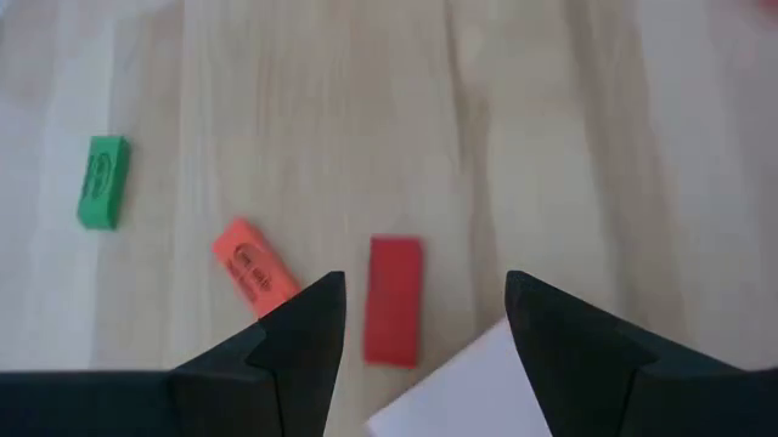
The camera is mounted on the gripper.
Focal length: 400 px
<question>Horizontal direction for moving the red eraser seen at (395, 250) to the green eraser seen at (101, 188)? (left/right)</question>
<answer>left</answer>
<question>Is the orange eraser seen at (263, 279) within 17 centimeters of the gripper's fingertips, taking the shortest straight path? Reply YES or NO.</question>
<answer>YES</answer>
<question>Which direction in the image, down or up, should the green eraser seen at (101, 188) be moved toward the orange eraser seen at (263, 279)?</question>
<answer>down</answer>
